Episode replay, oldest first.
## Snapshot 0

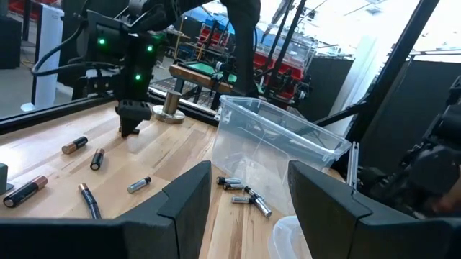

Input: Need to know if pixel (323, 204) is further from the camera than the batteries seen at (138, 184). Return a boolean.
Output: false
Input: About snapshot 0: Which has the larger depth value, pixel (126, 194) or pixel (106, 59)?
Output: pixel (106, 59)
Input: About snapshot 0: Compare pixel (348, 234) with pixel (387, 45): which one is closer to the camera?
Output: pixel (348, 234)
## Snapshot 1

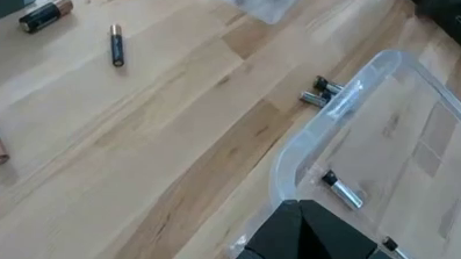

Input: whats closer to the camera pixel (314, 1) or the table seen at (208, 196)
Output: the table seen at (208, 196)
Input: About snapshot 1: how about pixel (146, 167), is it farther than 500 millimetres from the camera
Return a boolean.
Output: false
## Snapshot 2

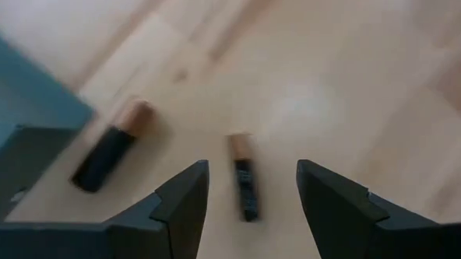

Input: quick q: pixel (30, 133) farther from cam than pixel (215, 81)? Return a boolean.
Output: false
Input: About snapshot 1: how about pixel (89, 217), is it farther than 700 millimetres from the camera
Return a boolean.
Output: false
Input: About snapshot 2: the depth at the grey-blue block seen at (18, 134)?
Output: 91 millimetres
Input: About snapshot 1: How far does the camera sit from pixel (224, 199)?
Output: 344 millimetres
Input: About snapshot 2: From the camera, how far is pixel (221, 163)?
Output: 131 millimetres
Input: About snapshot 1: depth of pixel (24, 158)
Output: 306 millimetres
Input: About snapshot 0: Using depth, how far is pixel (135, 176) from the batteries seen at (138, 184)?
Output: 30 millimetres
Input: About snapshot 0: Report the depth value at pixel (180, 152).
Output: 524 millimetres
